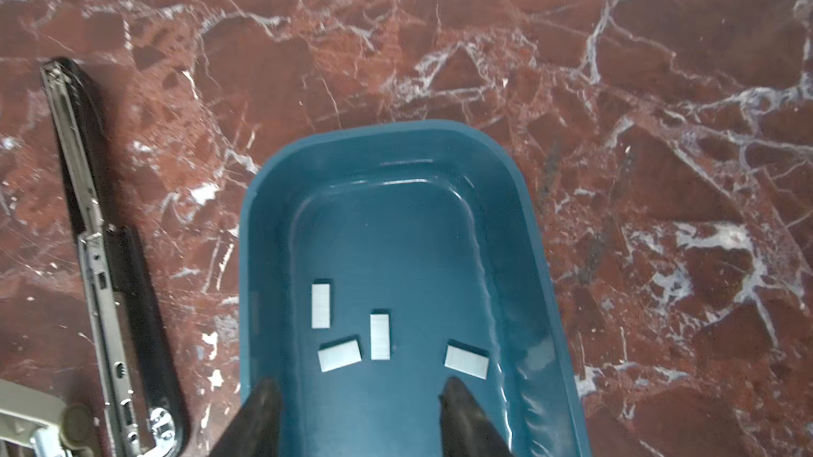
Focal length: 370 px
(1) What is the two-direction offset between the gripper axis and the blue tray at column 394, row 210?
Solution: 0.032m to the right / 0.047m down.
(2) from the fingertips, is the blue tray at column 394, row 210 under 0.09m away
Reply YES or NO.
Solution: NO.
